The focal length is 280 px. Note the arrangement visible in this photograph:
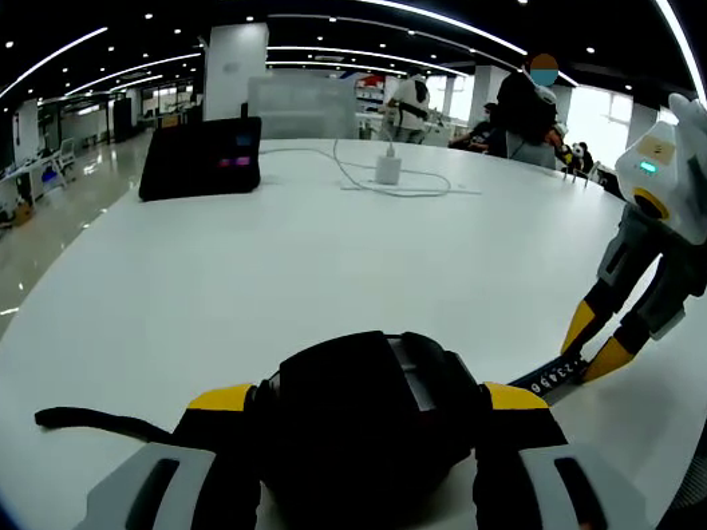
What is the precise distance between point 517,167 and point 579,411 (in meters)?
1.105

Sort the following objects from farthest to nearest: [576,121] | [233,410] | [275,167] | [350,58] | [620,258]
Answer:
1. [350,58]
2. [576,121]
3. [275,167]
4. [620,258]
5. [233,410]

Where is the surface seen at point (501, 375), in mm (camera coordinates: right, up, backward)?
(104, -80, -172)

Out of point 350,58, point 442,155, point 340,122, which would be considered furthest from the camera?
point 350,58

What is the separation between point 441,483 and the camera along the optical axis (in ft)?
0.361

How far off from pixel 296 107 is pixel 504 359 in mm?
1104

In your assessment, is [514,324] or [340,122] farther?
[340,122]

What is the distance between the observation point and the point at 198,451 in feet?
0.186

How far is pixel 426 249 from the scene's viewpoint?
0.318 meters

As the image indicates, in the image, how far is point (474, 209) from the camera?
18.04 inches

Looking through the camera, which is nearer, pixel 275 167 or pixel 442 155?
pixel 275 167

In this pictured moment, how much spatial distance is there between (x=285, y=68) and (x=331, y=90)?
5.288m

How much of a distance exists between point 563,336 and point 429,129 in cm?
305.9

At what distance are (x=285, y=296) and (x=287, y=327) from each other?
36mm

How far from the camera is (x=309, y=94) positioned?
97.9cm

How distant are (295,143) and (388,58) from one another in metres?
5.618

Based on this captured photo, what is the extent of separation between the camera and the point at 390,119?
258.2 centimetres

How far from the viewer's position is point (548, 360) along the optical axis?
179 mm

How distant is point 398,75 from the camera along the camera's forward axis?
190.82 inches

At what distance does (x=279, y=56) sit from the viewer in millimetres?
4749

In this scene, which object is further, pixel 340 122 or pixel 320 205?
pixel 340 122

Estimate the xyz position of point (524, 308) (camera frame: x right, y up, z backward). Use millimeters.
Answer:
(163, -43, -236)

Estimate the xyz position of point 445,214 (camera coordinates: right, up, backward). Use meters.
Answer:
(0.141, 0.078, -0.418)
